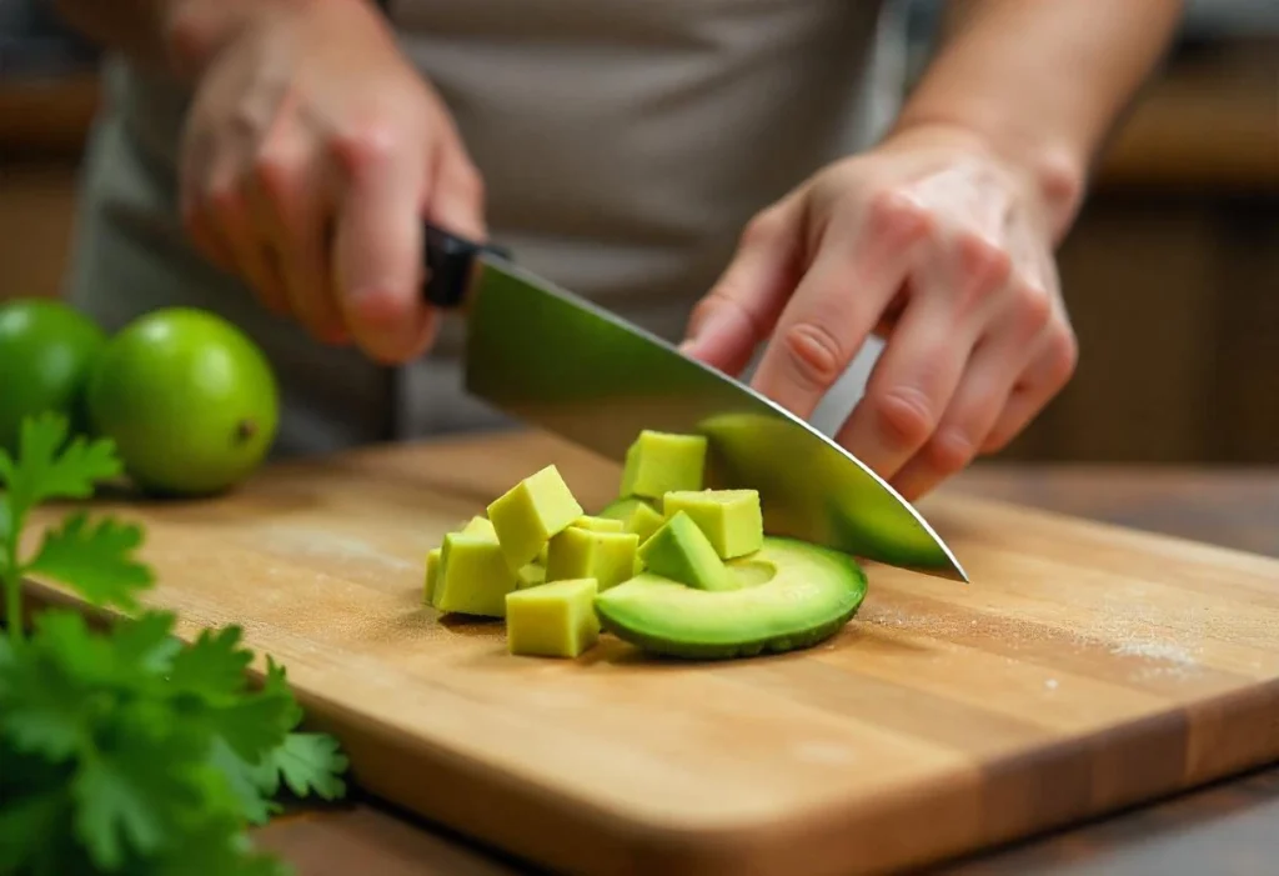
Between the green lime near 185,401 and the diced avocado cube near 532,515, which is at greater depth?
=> The green lime
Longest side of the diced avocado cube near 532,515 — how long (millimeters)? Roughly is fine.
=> 26mm
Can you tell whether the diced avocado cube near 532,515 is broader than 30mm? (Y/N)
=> N
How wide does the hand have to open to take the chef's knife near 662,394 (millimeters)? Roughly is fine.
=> 39mm
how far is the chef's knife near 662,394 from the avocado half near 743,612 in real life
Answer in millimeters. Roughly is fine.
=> 144mm
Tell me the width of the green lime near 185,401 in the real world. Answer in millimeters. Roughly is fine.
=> 60mm
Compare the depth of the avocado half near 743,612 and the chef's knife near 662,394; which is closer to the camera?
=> The avocado half
